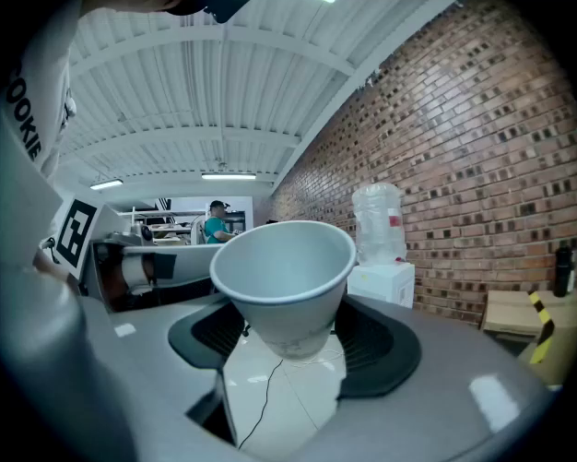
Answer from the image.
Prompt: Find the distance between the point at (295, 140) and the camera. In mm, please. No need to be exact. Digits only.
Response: 2172

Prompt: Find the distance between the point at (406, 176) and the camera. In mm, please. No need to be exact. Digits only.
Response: 707

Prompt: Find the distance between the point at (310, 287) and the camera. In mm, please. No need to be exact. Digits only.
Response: 98

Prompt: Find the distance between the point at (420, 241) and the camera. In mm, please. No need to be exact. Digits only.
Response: 653

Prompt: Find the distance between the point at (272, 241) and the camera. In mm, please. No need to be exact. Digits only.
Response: 96

